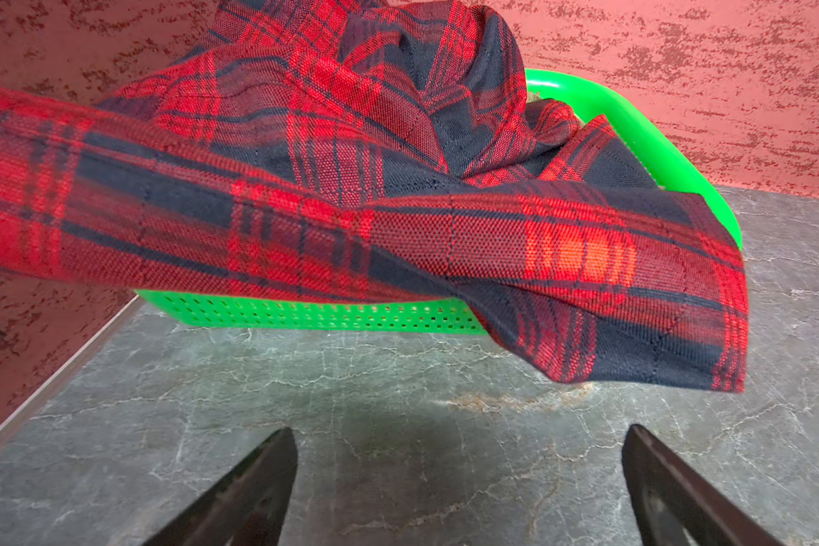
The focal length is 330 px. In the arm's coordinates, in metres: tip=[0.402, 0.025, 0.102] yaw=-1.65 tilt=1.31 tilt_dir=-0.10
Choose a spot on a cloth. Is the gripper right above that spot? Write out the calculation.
Cloth: pixel (339, 159)
Going straight down, the gripper lands at: (440, 528)
Gap right in the image ~ -0.049 m
Gap up in the image ~ 0.089 m
Image right, in the arm's axes = (cos(yaw), sin(yaw)) = (cos(-1.65), sin(-1.65)) = (-0.079, -0.997)
Image up, in the arm's axes = (-sin(yaw), cos(yaw)) = (0.997, -0.079)
Move = gap right * image right + gap up * image up = -0.049 * (-0.079, -0.997) + 0.089 * (0.997, -0.079) = (0.093, 0.042) m
Target = tip + move = (0.402, 0.025) + (0.093, 0.042) = (0.495, 0.067) m
Distance to move = sqrt(0.093**2 + 0.042**2) = 0.102 m
Lined up (within 0.02 m)? 0.102 >= 0.02, so no
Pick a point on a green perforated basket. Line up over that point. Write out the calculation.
Green perforated basket: pixel (202, 310)
Going straight down, the gripper lands at: (440, 528)
Gap right in the image ~ -0.144 m
Gap up in the image ~ 0.090 m
Image right, in the arm's axes = (cos(yaw), sin(yaw)) = (cos(-1.65), sin(-1.65)) = (-0.079, -0.997)
Image up, in the arm's axes = (-sin(yaw), cos(yaw)) = (0.997, -0.079)
Move = gap right * image right + gap up * image up = -0.144 * (-0.079, -0.997) + 0.090 * (0.997, -0.079) = (0.101, 0.136) m
Target = tip + move = (0.402, 0.025) + (0.101, 0.136) = (0.503, 0.161) m
Distance to move = sqrt(0.101**2 + 0.136**2) = 0.169 m
Lined up before moving (within 0.02 m)? 0.169 >= 0.02, so no
